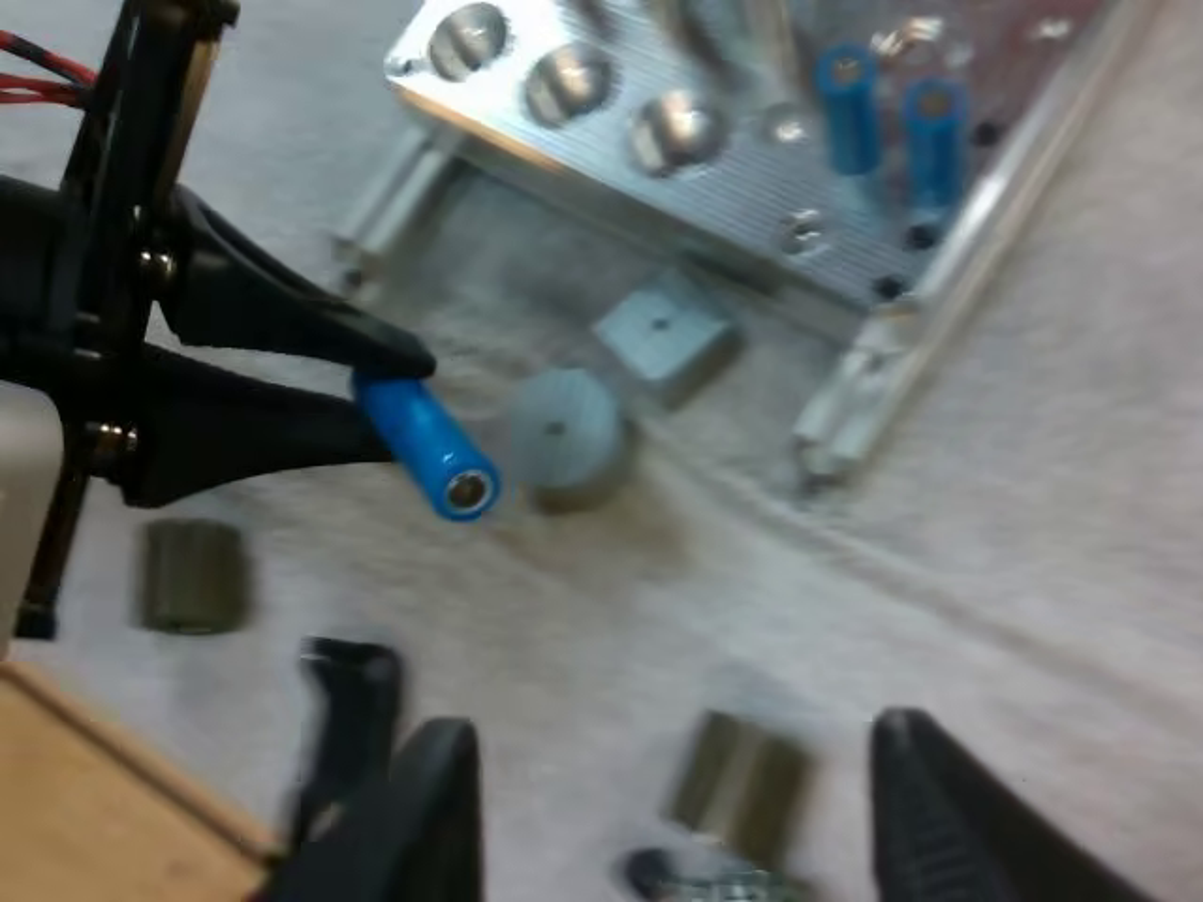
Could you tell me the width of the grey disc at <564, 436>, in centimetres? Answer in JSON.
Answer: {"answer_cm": 4.6}
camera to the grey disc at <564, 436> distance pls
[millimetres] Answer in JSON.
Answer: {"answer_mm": 430}
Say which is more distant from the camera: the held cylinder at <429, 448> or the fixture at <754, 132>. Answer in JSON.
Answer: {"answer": "fixture"}
